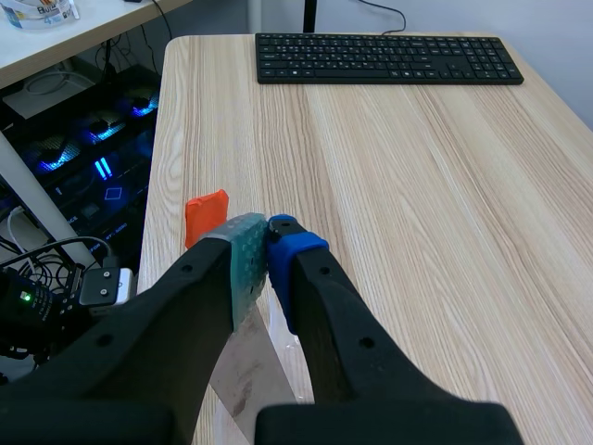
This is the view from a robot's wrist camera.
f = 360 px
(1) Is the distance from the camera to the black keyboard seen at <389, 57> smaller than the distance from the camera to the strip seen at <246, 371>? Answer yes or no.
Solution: no
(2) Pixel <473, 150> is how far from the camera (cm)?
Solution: I'd estimate 46.3 centimeters.
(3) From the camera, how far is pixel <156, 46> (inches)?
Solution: About 41.9 inches.
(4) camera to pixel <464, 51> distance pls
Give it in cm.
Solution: I'd estimate 57.9 centimeters.
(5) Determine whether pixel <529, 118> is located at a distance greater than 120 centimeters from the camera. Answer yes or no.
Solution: no
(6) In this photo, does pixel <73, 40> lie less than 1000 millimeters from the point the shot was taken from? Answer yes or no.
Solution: yes
